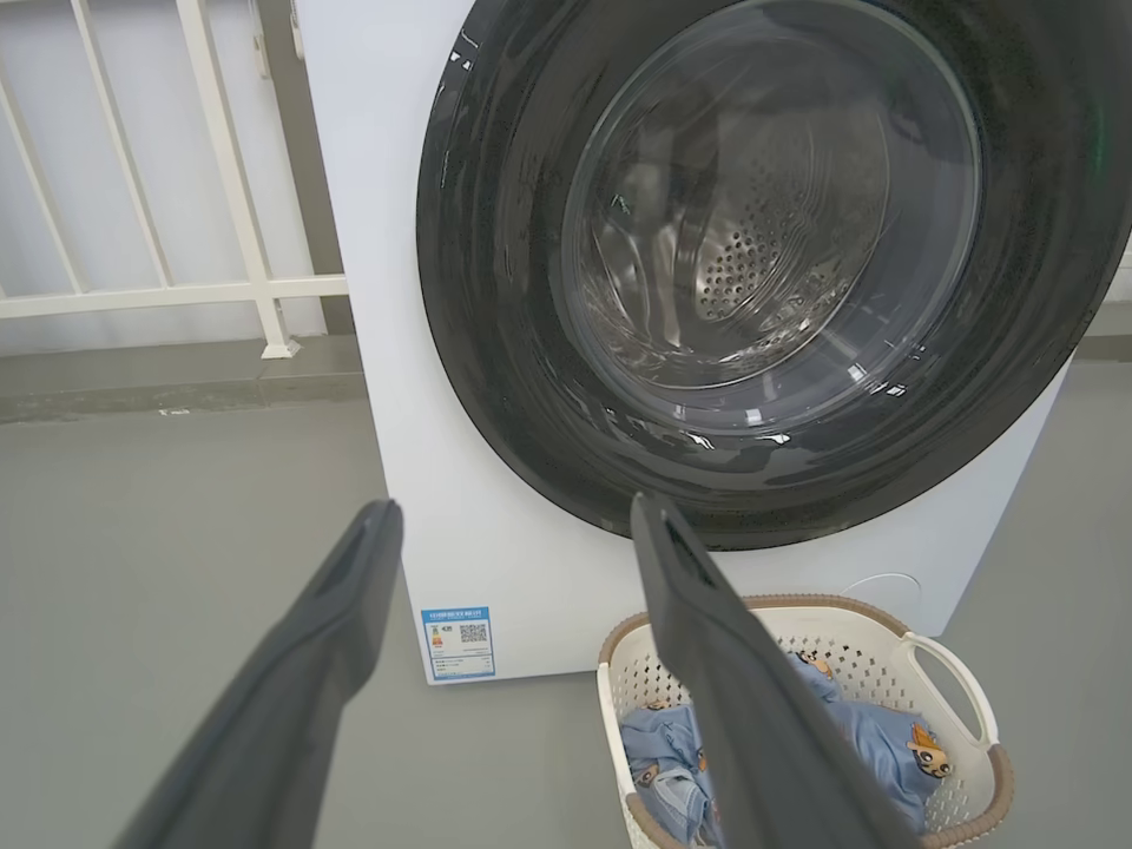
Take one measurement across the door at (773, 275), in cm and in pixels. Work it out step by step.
Actual span ≈ 46.5 cm
Opposite edges: (420, 275), (1113, 275)
Span in the image = 1113 - 420 = 693 px
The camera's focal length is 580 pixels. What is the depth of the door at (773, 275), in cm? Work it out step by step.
Distance from the camera = focal length · actual span / span in the image = 580 · 46.5 / 693 = 38.9 cm
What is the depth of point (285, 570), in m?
0.77
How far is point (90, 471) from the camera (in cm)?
100.2
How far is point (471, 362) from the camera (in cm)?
39.6
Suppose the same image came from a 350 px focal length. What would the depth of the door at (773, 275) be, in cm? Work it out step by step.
Distance from the camera = focal length · actual span / span in the image = 350 · 46.5 / 693 = 23.5 cm
